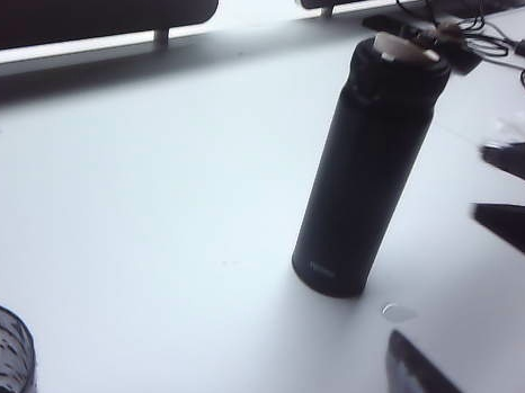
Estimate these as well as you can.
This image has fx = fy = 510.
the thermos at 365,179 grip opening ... 6.1 cm
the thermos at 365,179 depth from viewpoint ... 36.4 cm
